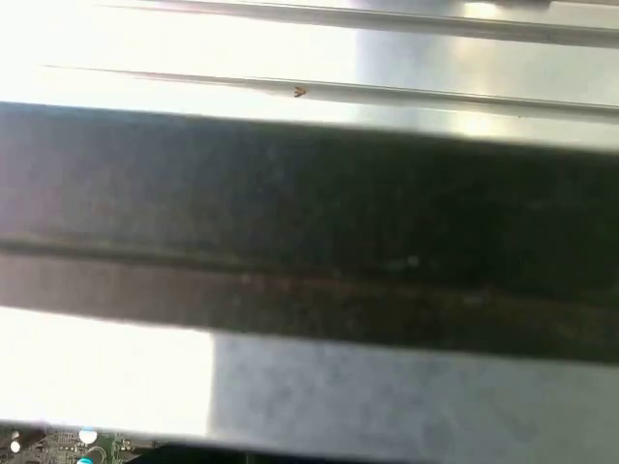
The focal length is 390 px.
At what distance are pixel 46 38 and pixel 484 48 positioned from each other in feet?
0.764

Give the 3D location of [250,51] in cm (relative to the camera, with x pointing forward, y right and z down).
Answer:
(20.3, -3.0, -9.8)

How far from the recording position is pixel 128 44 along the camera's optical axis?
0.203m

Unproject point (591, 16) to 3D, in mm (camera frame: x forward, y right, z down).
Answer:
(197, 148, -114)

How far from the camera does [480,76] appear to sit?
0.200 meters

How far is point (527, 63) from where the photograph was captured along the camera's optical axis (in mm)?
199

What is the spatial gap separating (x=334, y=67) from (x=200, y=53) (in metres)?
0.071

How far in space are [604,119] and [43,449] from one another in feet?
1.042

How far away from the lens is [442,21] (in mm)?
199

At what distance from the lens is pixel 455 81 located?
7.88 inches

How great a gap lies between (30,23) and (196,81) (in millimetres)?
94

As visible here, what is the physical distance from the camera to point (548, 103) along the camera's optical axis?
0.652ft

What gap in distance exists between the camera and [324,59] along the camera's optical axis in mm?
202

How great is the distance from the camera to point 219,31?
20.3cm

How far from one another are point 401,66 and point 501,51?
0.053 m

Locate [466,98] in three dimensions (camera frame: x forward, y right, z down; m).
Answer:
(0.200, 0.084, -0.073)

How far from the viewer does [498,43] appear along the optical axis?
0.200m

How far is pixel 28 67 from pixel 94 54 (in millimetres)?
37
